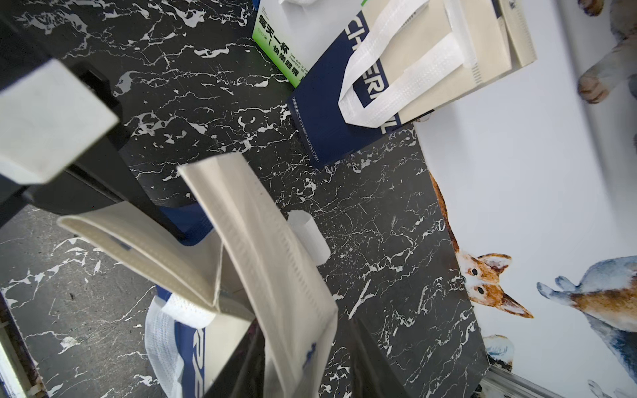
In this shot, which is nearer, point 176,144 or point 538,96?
point 176,144

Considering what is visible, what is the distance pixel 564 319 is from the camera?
1.448 ft

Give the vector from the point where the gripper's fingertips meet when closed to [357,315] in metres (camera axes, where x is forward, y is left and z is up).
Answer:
(0.316, -0.088, -0.145)

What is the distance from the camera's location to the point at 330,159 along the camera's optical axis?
34.4cm

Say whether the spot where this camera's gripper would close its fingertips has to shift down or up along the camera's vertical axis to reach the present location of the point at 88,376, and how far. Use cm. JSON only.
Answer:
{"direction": "down", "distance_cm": 13.5}

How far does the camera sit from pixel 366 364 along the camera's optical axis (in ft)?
0.236

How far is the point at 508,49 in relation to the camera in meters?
0.170

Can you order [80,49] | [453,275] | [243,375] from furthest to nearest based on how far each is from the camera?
[453,275] > [80,49] > [243,375]

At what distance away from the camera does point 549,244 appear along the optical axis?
42.2cm

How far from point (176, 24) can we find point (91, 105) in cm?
35.5

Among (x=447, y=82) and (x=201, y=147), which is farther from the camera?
(x=201, y=147)

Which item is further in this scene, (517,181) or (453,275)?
(453,275)

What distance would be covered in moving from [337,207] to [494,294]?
1.498ft

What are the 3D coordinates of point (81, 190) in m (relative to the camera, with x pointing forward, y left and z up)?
(0.121, 0.124, 0.006)

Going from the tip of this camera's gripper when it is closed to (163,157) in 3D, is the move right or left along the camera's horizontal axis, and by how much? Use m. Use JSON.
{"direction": "left", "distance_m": 0.199}

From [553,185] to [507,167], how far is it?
0.229ft

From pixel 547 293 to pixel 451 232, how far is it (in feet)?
0.637

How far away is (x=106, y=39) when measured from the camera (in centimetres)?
28.8

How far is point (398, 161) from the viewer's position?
494 mm

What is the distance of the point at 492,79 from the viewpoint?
0.587 feet

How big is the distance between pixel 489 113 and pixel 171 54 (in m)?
0.559

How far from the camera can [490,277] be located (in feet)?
1.742

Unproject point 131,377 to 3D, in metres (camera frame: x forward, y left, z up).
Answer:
(0.268, 0.214, -0.198)

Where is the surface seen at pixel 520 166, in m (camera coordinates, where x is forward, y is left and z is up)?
(0.419, -0.398, 0.062)

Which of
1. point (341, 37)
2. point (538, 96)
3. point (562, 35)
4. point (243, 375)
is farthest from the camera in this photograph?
point (538, 96)

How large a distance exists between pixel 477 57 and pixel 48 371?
505 mm

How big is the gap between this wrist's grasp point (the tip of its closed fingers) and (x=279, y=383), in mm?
26
